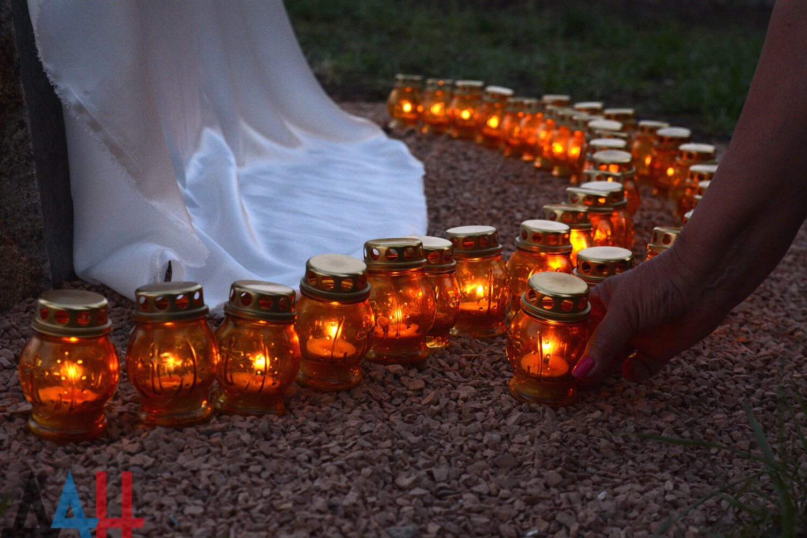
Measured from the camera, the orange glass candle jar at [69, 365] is 88.3 centimetres away.
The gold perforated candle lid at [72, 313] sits 87.9 centimetres from the camera.
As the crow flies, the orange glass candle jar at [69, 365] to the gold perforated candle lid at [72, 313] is 4.0 centimetres.
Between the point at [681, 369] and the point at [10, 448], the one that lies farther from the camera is the point at [681, 369].
